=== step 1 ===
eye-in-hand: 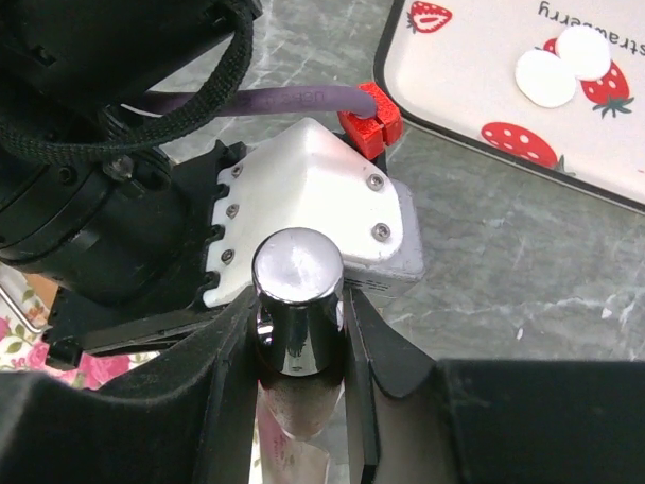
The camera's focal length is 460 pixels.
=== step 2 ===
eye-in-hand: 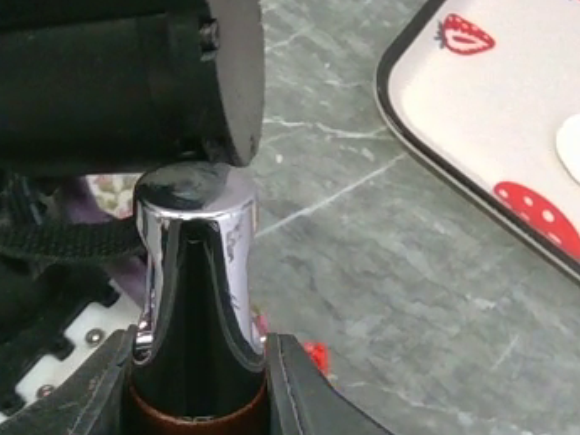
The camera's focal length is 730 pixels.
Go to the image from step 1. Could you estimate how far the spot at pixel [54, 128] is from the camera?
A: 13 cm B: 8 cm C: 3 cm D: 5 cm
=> A
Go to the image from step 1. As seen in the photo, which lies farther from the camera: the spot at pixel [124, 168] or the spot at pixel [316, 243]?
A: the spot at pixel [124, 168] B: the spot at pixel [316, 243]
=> A
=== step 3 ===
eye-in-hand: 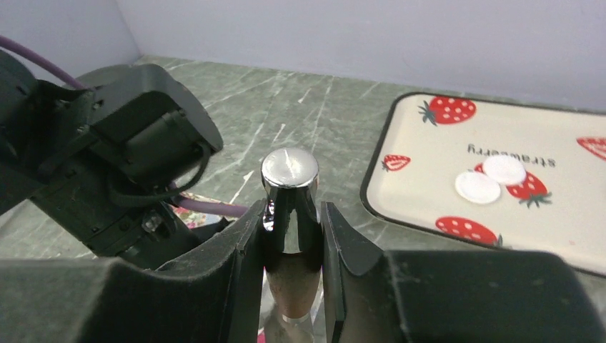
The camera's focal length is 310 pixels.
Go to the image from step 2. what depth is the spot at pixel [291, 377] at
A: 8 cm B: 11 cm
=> B
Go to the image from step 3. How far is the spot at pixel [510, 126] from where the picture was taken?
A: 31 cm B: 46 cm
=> B
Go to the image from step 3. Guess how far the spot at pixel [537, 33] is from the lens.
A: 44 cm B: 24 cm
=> A
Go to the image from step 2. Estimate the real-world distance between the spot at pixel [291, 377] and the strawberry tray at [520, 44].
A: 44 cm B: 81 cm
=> A
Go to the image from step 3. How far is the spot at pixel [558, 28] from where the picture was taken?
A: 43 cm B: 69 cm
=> A
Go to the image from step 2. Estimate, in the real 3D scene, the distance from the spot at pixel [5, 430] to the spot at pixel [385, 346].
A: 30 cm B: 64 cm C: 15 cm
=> A
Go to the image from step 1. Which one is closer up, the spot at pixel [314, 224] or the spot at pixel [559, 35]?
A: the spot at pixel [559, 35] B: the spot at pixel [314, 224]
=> B
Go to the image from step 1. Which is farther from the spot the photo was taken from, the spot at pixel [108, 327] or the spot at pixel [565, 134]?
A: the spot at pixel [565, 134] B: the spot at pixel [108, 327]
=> A
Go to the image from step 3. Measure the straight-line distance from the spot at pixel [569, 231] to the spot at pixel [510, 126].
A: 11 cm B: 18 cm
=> B
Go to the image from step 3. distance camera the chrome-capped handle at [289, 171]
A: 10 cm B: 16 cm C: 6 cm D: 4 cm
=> A
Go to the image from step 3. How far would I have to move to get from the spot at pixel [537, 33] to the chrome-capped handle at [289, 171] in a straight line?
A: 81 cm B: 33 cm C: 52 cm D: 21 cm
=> C
